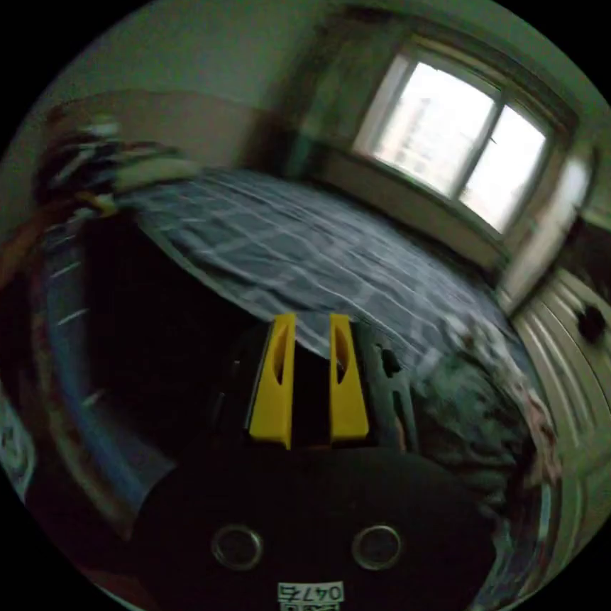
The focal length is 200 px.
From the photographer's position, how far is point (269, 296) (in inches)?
19.19

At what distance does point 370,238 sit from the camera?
42.30 inches

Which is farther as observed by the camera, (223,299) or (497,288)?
(497,288)

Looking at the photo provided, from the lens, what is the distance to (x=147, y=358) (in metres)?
0.280

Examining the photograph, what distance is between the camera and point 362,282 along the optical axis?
0.687 m

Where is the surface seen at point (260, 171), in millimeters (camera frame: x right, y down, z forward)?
(-444, -1274, 1654)

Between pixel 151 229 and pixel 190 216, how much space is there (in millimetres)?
172

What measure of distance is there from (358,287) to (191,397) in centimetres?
56.5

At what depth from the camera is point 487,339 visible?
488 millimetres

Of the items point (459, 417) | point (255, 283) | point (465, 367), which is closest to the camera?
point (459, 417)

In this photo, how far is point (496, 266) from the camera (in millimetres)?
1330

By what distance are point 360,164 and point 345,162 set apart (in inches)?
6.32

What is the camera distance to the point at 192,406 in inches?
10.22

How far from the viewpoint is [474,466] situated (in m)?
0.180

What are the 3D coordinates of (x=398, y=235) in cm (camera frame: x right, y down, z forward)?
(70.3, -55.0, 138.0)

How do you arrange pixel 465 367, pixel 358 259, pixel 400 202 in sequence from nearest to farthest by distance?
pixel 465 367, pixel 358 259, pixel 400 202

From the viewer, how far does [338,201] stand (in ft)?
5.056

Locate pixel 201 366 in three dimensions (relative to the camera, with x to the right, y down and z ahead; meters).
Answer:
(-0.183, 0.102, 0.312)

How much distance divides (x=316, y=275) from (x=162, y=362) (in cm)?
47.5

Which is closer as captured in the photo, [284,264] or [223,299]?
[223,299]

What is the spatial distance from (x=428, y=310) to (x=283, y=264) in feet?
1.891

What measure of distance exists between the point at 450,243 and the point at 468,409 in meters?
1.867

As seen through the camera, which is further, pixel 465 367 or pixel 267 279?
pixel 267 279
